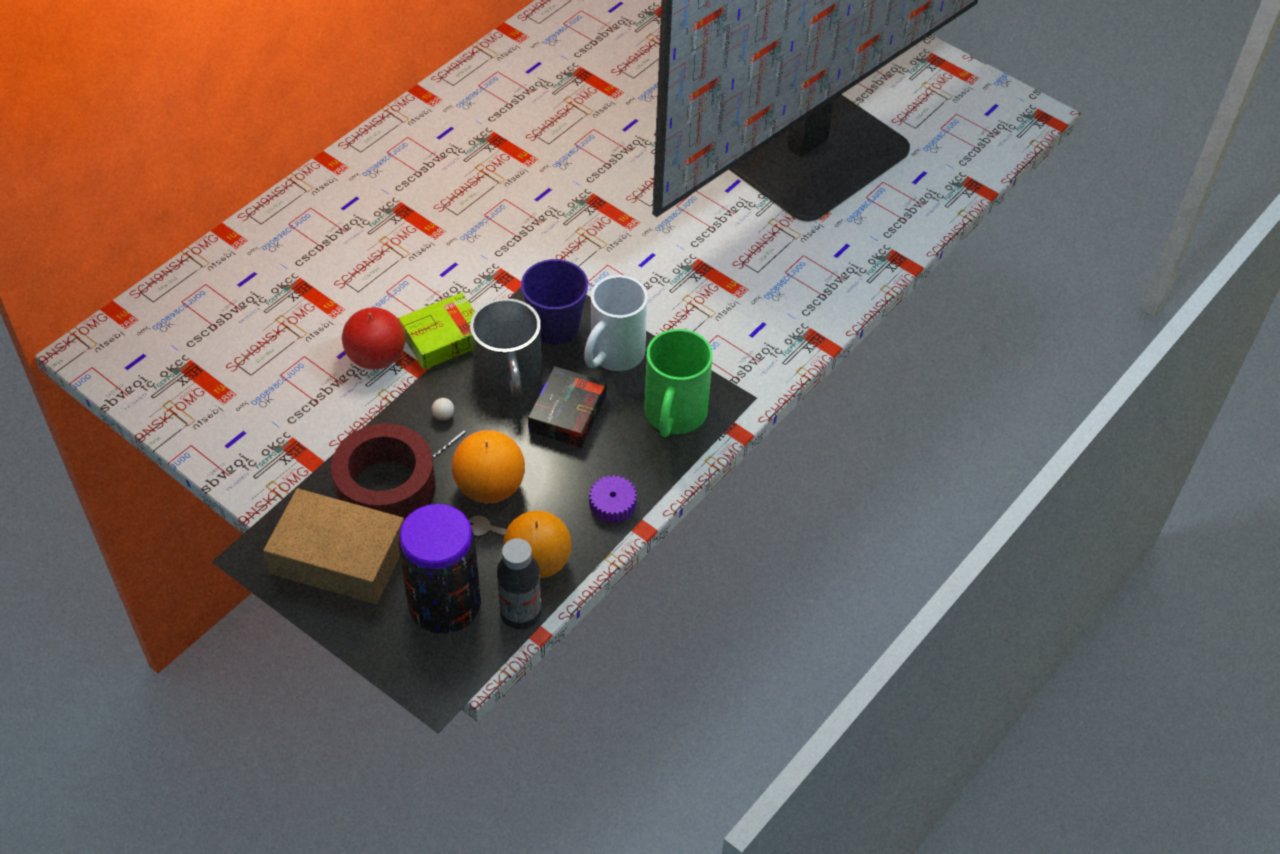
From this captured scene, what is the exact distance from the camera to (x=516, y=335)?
2.04m

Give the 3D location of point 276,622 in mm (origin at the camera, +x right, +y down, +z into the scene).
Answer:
(-586, 315, 2696)

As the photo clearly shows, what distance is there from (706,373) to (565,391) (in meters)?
0.18

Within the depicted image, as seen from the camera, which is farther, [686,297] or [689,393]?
[686,297]

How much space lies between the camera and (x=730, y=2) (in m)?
1.89

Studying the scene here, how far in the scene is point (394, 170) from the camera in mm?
2236

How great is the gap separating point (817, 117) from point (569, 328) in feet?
1.55

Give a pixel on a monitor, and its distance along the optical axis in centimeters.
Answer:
(775, 88), 207.6 centimeters

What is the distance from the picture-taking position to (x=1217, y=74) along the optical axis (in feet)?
11.71

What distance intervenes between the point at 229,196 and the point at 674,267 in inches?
22.85

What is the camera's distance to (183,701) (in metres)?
2.61

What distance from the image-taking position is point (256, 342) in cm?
204.8

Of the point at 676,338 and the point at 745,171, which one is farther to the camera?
the point at 745,171

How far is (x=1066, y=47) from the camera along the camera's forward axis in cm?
361.1

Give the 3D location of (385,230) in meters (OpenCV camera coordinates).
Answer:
(-0.330, -0.255, 2.168)

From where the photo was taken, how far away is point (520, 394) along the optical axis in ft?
6.42

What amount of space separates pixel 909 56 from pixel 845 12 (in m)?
0.34

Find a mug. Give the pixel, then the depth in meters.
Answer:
[506, 333], 2.042 meters

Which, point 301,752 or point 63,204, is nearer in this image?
point 63,204
